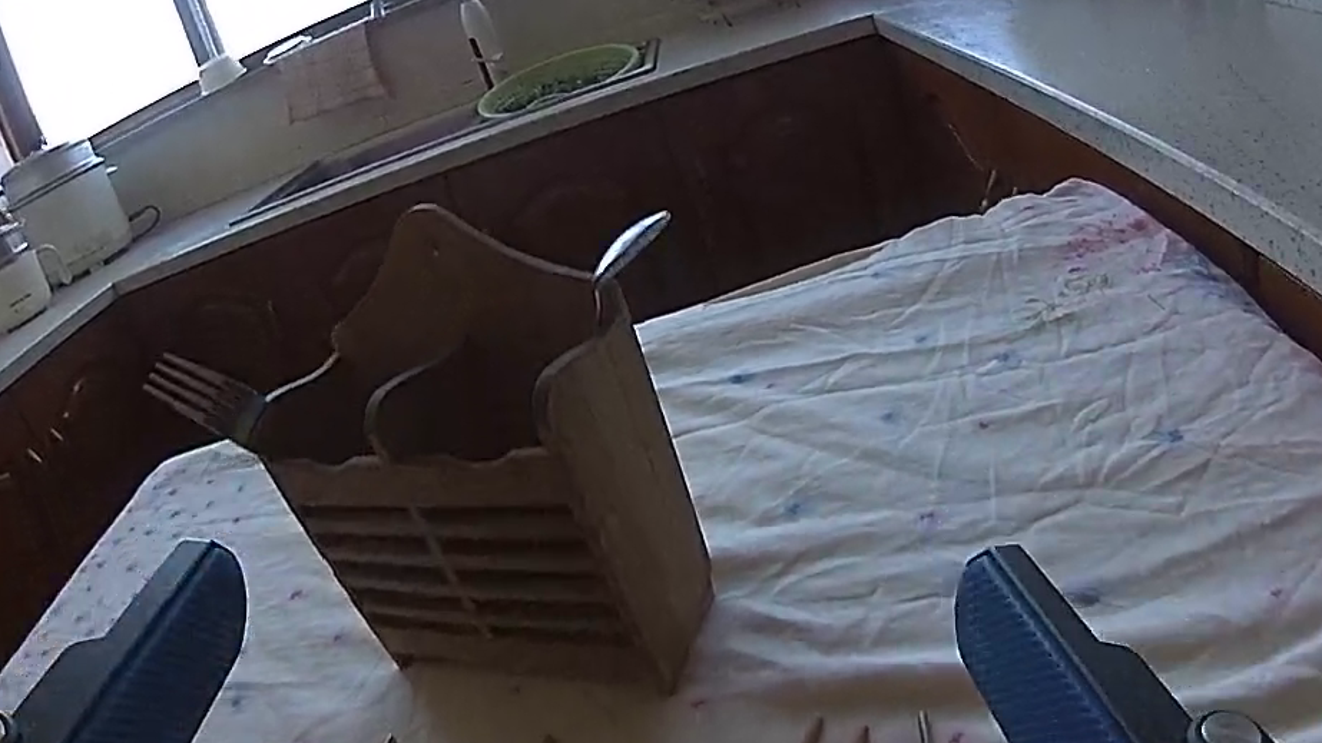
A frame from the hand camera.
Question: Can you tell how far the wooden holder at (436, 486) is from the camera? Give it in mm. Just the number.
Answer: 297

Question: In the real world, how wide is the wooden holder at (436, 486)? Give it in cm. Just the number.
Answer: 18.4

